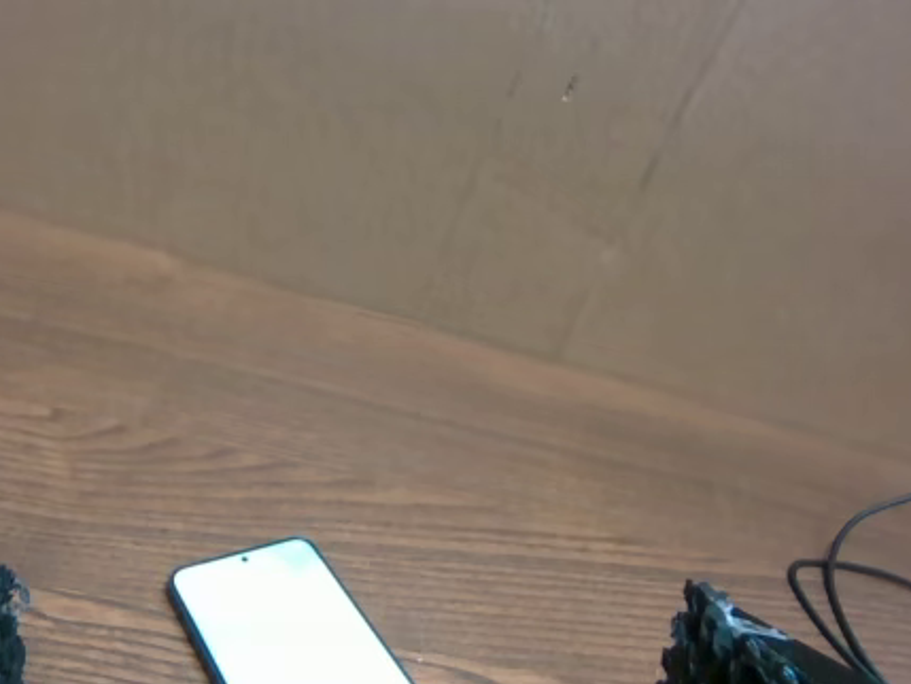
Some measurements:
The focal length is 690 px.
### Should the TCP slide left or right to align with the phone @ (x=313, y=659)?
Left.

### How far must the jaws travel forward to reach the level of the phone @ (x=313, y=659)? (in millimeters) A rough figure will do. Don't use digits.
One hundred thirty-seven millimetres.

